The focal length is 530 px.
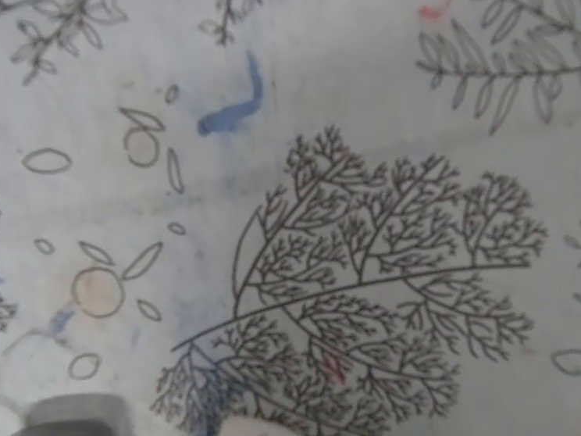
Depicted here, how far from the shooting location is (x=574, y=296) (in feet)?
0.30

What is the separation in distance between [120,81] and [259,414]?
60mm

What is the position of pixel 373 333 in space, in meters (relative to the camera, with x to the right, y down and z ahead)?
(0.015, 0.020, 0.094)

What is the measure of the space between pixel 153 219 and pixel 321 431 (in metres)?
0.05

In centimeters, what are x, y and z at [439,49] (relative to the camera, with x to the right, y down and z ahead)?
(2.4, -2.5, 8.7)

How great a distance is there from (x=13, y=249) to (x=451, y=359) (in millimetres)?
81

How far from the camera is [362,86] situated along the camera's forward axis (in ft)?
0.29

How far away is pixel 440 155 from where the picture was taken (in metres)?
0.09

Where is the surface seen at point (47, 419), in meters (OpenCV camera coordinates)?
(-0.046, 0.036, 0.100)

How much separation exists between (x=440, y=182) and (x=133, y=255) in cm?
5.5

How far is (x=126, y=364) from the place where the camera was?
3.84 inches

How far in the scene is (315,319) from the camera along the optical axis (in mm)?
94

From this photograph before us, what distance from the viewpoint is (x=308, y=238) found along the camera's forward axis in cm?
9.2

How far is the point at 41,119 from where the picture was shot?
3.65 inches

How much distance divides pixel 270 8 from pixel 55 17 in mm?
35

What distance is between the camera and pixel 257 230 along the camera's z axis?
0.09m

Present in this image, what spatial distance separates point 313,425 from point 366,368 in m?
0.01

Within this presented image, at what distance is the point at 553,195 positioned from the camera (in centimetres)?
8.8
